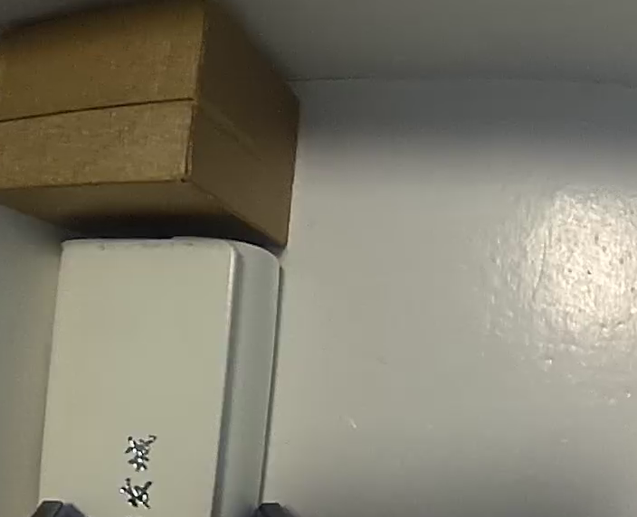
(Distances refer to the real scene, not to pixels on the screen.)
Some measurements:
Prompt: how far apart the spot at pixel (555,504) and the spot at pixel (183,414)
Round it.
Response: around 9 centimeters

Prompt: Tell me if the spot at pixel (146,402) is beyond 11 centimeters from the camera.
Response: yes

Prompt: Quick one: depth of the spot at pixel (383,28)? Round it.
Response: around 15 centimeters

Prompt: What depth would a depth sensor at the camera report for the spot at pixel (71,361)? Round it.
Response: around 15 centimeters

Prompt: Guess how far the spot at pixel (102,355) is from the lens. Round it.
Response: around 15 centimeters

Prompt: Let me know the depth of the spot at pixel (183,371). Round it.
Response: around 14 centimeters

